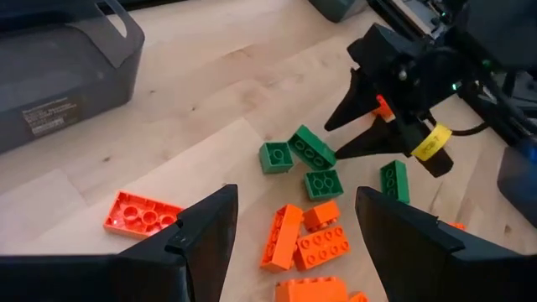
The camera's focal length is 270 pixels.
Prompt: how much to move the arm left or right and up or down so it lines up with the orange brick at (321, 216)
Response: Adjust 1.8 inches right and 4.4 inches down.

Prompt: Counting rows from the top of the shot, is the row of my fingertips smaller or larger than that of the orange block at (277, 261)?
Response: The row number is smaller for the fingertips.

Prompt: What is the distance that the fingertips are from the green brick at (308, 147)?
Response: About 9.8 inches.

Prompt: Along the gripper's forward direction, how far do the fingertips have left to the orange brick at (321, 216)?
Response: Approximately 6.4 inches.

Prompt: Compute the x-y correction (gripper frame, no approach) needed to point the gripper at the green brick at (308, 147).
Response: In the gripper frame, pointing the fingers straight at the green brick at (308, 147) calls for a shift of 1.5 inches right and 2.3 inches down.

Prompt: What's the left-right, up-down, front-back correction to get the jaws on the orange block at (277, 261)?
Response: It's 0.2 inches left, 5.1 inches down and 4.4 inches forward.

